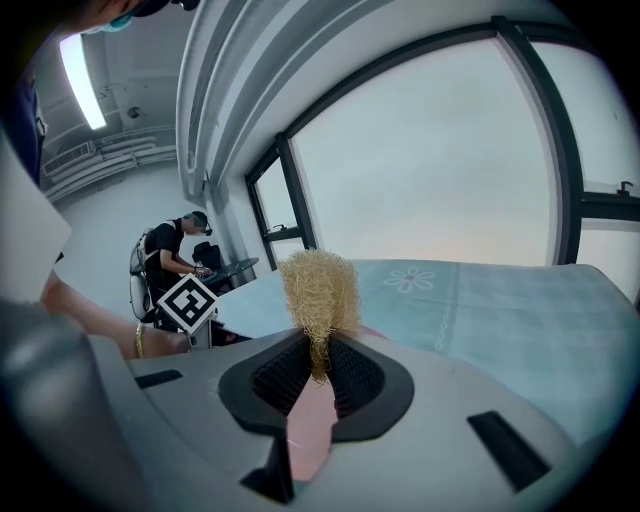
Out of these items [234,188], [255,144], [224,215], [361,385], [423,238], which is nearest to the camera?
[361,385]

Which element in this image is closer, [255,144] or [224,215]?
[255,144]

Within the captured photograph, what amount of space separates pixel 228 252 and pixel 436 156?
108.38 inches

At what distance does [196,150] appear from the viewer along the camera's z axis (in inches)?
43.00

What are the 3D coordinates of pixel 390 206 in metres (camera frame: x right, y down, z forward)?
(0.413, -0.283, 0.800)

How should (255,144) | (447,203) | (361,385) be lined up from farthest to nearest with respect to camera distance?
(255,144) > (447,203) > (361,385)

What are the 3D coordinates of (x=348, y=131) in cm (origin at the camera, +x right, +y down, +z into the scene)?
(18.6, -77.4, 77.8)

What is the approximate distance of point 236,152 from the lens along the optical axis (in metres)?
1.212

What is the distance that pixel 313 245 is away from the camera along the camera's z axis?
4.392ft

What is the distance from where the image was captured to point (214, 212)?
2.110m

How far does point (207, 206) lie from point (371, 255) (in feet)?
8.242

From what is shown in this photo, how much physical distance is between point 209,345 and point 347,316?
0.191 m

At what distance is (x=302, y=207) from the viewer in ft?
4.137

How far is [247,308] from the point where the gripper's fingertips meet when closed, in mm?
484

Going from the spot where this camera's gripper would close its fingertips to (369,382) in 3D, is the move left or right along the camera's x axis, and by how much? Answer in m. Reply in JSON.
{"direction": "right", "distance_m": 0.031}

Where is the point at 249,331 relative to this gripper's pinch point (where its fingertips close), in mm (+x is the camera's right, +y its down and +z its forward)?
(-185, 158, 266)

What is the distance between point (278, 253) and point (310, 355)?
6.343ft

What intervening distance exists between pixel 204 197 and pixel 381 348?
291.1 cm

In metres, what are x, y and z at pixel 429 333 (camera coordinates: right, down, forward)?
(0.206, 0.145, 0.226)

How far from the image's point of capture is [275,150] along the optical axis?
1.233 meters

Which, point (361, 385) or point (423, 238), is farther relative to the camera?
point (423, 238)

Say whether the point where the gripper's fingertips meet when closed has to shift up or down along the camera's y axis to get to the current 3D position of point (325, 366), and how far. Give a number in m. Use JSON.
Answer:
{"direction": "down", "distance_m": 0.027}

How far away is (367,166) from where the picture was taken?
799 mm

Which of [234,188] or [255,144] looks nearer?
[255,144]

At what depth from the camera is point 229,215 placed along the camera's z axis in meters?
1.950

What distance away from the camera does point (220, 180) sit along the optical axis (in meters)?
1.853

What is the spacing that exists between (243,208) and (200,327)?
78.42 inches
